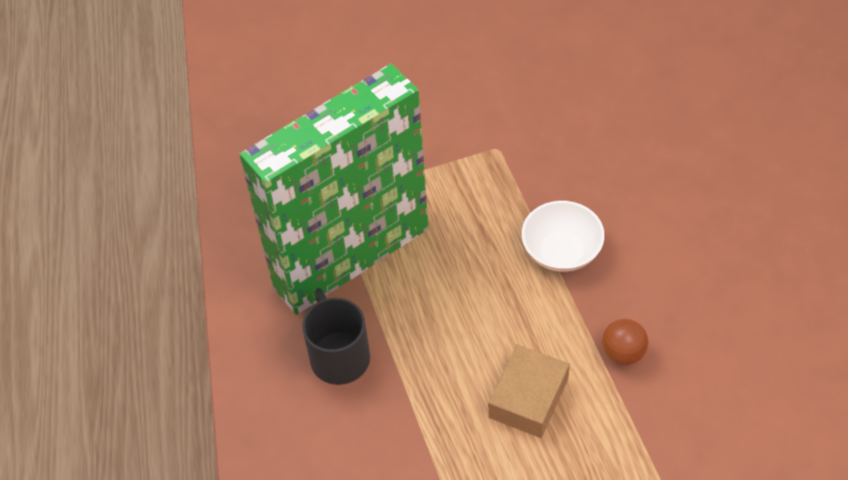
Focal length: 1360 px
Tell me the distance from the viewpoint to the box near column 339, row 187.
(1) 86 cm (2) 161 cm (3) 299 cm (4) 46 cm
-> 2
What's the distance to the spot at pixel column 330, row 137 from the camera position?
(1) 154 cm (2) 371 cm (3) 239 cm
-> 1
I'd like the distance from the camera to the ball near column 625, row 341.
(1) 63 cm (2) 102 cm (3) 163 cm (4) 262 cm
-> 3
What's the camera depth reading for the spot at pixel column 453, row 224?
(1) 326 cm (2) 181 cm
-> 2
